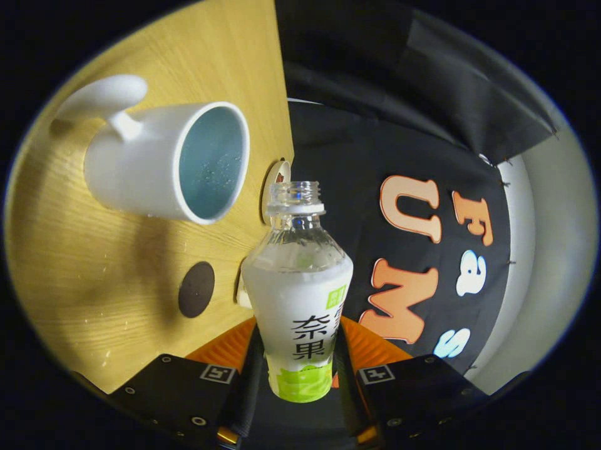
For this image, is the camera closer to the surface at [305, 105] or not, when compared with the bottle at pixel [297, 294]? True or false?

false

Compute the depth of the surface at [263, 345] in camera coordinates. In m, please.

0.11 m

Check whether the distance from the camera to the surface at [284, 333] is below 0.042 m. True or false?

false

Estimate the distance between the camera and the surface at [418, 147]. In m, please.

0.86 m

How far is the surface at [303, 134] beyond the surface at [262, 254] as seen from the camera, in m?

0.74 m

